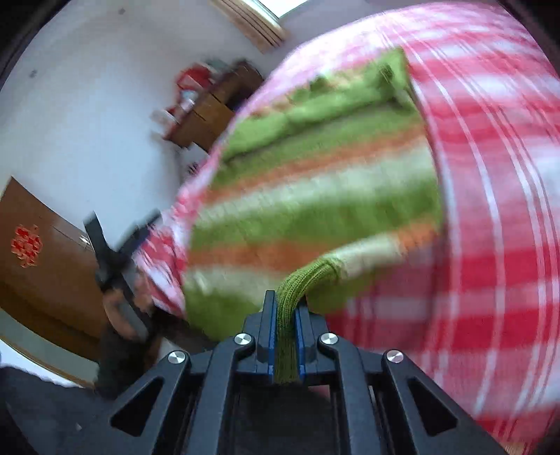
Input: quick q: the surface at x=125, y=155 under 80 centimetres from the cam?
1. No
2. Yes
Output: 1
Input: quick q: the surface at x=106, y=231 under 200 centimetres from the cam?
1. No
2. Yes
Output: 2
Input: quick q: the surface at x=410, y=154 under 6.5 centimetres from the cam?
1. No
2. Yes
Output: 1
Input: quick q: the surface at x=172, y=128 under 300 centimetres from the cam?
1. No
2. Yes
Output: 2
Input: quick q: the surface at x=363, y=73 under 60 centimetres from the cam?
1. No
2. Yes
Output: 2
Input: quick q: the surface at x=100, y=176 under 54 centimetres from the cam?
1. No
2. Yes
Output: 1
